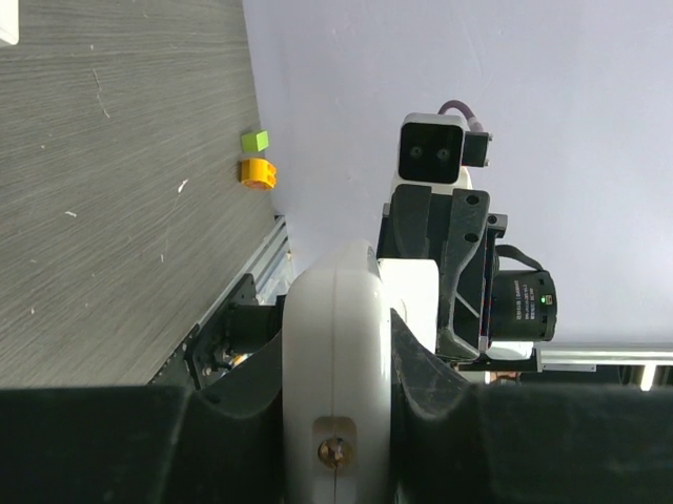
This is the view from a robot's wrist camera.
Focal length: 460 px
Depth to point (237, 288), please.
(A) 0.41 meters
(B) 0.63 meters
B
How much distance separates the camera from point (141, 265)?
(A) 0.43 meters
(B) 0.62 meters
A
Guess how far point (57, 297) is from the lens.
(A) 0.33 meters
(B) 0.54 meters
A
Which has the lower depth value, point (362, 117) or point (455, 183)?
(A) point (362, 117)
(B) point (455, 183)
B
